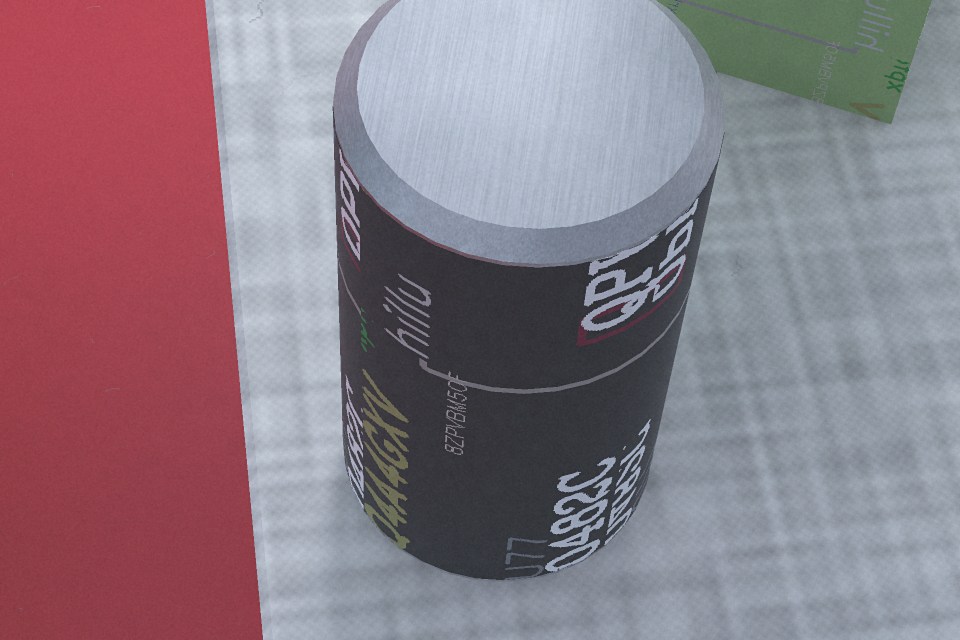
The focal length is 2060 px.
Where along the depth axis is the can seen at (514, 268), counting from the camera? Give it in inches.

13 inches

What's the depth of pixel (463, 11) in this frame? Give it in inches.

14 inches

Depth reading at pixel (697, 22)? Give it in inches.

19 inches

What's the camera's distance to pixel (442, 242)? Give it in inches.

13 inches

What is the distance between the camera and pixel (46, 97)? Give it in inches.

55 inches

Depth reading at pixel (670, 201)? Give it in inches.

13 inches

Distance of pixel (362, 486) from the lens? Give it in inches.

17 inches

